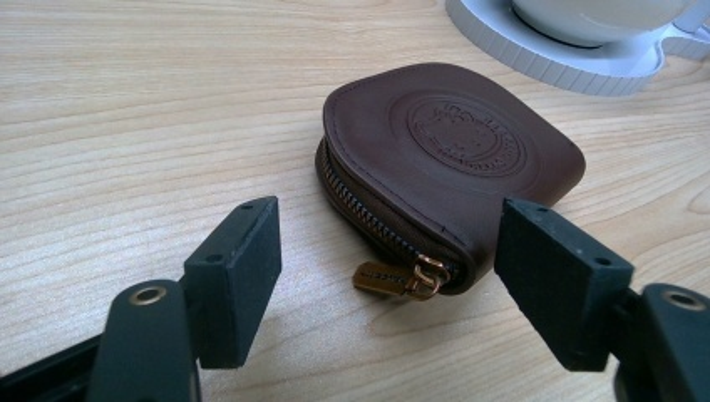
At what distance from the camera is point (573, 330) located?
0.234 feet

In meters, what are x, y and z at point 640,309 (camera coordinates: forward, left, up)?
(0.062, -0.050, -0.019)

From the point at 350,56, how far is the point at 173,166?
0.407 feet

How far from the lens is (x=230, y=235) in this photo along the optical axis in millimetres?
75

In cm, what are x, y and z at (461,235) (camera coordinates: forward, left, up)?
(11.0, -3.3, -1.1)

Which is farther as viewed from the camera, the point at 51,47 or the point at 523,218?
the point at 51,47

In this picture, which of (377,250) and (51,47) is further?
(51,47)

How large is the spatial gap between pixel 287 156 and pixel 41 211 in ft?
0.285

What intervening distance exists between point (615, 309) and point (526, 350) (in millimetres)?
66

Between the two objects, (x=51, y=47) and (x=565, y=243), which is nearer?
(x=565, y=243)

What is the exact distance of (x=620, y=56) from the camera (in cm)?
25.9

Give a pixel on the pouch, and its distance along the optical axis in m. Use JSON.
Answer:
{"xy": [452, 146], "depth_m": 0.135}

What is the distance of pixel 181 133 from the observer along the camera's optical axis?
0.500 feet

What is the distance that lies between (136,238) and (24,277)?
3.0cm

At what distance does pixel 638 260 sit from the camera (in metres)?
0.158

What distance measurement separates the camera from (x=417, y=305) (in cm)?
12.6

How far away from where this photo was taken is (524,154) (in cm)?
14.2

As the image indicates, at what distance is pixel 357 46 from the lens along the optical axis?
0.222 metres
